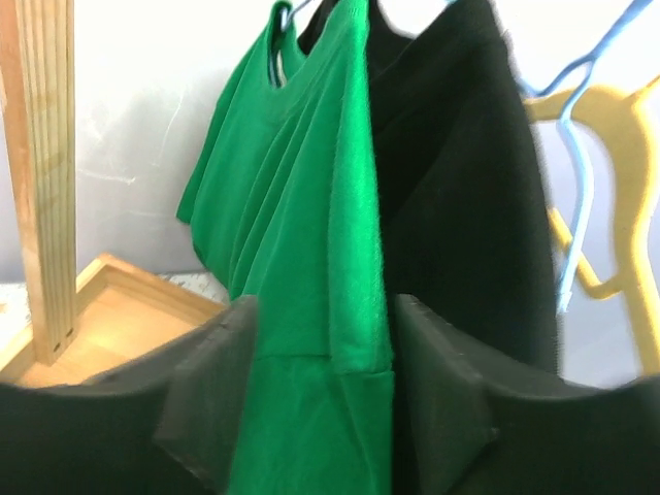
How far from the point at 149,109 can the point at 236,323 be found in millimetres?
425

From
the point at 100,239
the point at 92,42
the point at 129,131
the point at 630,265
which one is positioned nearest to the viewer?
the point at 630,265

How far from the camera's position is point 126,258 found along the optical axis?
0.602m

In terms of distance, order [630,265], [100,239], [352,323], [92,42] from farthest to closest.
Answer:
[100,239] > [92,42] > [630,265] > [352,323]

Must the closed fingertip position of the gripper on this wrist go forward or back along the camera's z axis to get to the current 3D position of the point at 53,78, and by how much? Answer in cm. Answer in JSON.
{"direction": "forward", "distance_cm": 10.6}

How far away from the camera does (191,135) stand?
500mm

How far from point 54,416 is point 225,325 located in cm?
6.5

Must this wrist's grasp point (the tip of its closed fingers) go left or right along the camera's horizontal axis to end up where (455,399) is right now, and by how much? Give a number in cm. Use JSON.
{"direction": "right", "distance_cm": 2.6}

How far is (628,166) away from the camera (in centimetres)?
18.7

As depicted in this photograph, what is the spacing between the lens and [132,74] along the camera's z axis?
422 mm

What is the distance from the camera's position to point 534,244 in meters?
0.121

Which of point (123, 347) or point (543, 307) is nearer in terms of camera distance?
point (543, 307)

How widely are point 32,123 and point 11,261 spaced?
358 millimetres

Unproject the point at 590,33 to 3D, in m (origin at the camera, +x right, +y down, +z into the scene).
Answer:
(0.309, -0.260, 0.476)

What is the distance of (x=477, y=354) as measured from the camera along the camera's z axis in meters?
0.089

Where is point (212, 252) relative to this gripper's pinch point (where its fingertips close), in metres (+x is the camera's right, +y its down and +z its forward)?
(-0.128, -0.019, 0.298)

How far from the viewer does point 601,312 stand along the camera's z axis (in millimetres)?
474

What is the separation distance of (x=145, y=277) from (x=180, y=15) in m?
0.315

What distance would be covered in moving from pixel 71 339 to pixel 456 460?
52.4cm

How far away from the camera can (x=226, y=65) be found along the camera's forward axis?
17.88 inches

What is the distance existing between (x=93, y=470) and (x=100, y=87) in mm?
466

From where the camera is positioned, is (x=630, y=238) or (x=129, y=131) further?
(x=129, y=131)

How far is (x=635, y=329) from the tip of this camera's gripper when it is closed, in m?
0.130

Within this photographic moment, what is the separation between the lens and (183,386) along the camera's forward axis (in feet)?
0.249

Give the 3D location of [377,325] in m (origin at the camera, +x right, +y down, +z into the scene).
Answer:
(0.015, 0.023, 0.128)

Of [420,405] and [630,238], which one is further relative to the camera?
[630,238]

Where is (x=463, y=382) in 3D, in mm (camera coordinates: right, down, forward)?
(25, 24, 75)
